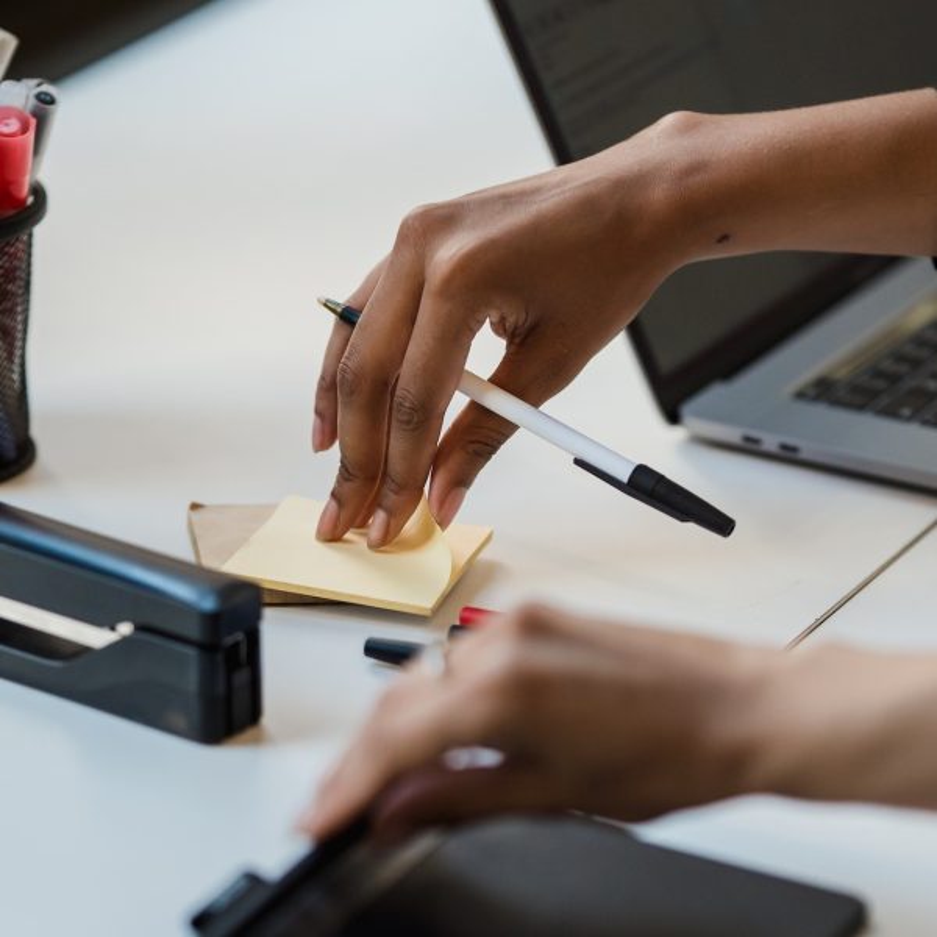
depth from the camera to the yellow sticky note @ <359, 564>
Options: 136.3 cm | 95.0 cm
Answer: 95.0 cm
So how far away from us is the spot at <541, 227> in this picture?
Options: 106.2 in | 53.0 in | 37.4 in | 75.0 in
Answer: 37.4 in
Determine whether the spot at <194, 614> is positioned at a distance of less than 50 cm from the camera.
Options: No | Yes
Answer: No
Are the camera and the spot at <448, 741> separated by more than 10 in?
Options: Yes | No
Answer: Yes
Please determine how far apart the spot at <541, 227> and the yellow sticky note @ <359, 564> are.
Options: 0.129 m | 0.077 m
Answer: 0.129 m
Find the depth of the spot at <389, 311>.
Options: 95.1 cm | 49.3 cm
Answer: 95.1 cm
